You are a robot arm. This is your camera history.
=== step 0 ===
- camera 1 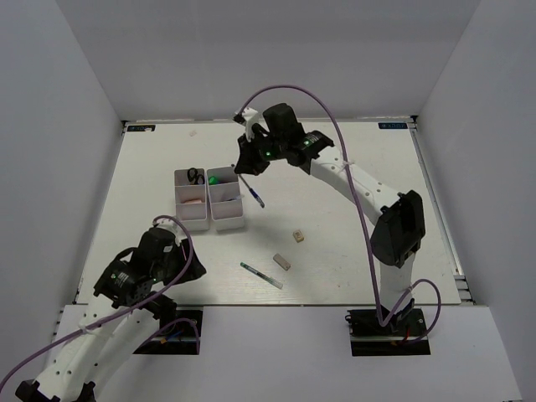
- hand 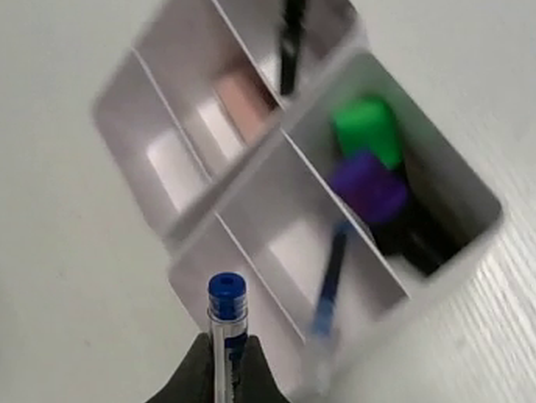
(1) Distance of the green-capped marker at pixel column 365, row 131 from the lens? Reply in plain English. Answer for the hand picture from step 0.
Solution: Roughly 11.2 in.
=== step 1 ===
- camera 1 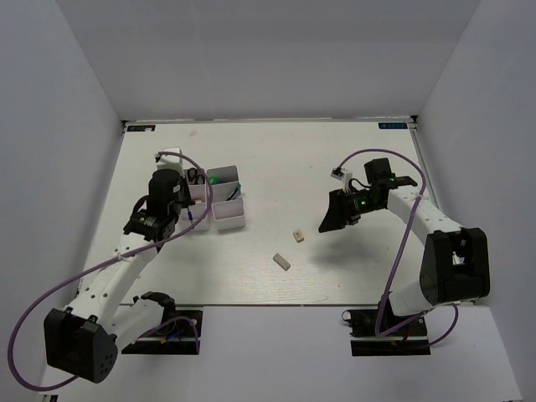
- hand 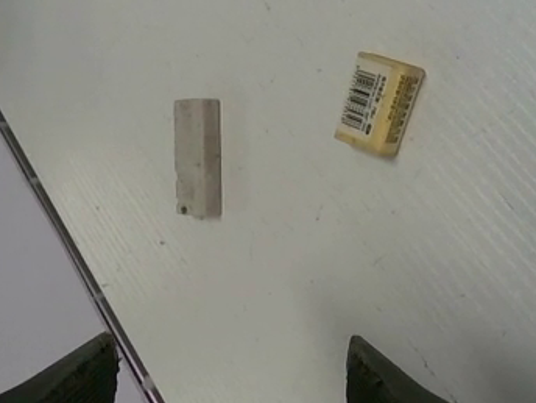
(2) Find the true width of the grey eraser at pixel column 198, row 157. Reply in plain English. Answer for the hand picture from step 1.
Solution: Maybe 0.9 in.
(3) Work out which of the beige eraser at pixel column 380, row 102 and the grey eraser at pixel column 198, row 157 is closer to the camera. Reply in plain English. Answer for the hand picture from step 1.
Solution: The beige eraser is the nearer one.
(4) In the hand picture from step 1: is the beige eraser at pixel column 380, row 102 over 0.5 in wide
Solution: yes
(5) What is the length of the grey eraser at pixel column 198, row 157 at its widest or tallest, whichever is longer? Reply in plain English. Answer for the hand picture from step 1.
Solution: It's 2.1 in long.
